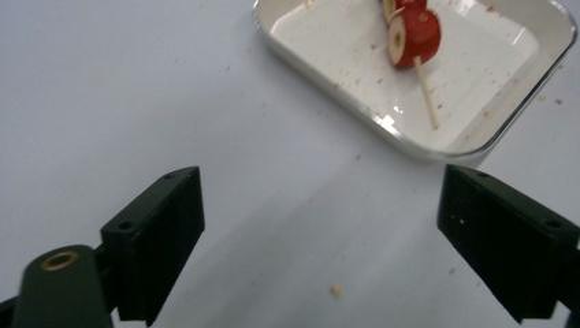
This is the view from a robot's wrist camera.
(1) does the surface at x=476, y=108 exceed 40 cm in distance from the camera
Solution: no
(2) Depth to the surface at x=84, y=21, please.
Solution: 19.0 cm
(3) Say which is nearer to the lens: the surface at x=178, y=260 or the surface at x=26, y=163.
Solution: the surface at x=178, y=260
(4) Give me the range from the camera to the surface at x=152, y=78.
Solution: 17.1 cm
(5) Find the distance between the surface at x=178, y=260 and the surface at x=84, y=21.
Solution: 19.1 cm
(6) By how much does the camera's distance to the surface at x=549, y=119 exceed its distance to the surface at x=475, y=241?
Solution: 8.3 cm
